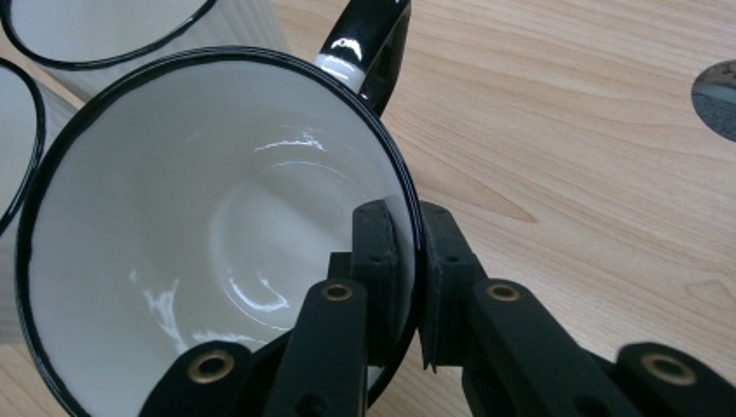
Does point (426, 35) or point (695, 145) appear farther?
point (426, 35)

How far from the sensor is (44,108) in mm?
108

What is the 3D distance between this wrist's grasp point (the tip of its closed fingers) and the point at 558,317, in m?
0.094

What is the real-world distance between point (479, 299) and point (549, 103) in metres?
0.162

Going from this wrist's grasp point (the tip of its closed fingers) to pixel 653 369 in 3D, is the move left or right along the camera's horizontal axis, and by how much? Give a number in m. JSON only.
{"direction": "right", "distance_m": 0.032}

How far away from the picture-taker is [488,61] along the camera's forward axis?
20.8 cm

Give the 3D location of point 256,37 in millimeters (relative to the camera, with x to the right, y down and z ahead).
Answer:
(-41, -63, 137)

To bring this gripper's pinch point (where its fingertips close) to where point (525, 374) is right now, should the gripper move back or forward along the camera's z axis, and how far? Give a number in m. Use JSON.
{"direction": "back", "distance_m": 0.062}

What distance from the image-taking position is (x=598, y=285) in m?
0.160

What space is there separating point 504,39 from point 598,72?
5.2 cm

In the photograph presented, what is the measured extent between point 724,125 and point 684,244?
66 mm

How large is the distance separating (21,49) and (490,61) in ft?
0.660

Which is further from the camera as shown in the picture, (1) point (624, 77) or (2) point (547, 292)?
(1) point (624, 77)

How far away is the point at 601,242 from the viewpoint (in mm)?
166

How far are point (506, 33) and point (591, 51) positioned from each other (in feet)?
0.149

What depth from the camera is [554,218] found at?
0.173 meters

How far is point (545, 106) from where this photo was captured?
193 mm

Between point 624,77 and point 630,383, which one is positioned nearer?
point 630,383

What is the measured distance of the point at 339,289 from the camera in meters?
0.070

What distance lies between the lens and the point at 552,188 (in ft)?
0.583

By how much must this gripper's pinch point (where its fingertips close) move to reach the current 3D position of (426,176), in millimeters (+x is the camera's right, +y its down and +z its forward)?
(21, -23, 77)

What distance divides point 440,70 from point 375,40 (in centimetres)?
12.9

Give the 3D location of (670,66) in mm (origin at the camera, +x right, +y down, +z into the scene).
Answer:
(156, -72, 191)

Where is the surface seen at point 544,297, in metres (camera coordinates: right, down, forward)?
(0.076, 0.038, 0.161)

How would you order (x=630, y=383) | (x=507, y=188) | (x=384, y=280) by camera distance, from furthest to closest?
1. (x=507, y=188)
2. (x=384, y=280)
3. (x=630, y=383)

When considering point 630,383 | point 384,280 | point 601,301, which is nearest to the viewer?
point 630,383

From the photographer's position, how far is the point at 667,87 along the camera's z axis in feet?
0.615
